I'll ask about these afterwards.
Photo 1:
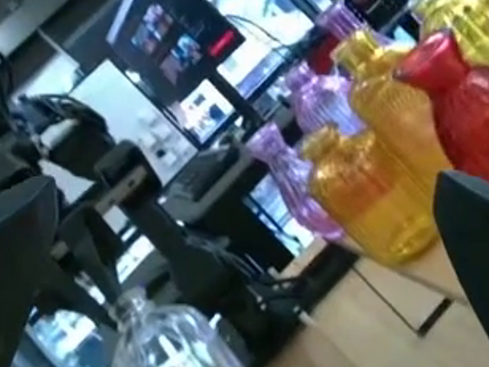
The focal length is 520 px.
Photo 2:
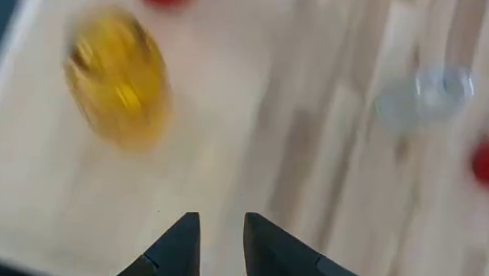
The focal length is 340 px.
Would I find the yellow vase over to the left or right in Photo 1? right
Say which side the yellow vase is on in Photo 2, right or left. left
